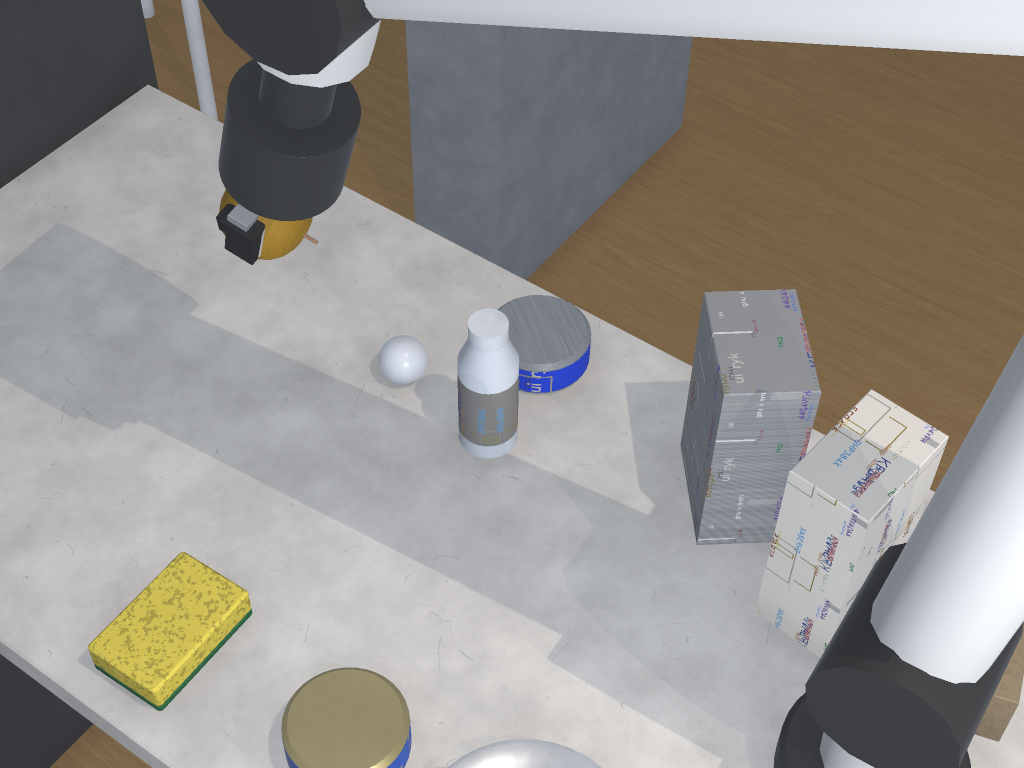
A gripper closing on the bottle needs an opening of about 4.5 cm.
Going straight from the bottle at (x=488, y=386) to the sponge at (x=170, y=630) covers 28.7 cm.
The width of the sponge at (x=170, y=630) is 6.8 cm.
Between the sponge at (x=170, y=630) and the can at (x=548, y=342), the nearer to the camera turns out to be the sponge.
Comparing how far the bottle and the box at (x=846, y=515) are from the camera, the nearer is the box.
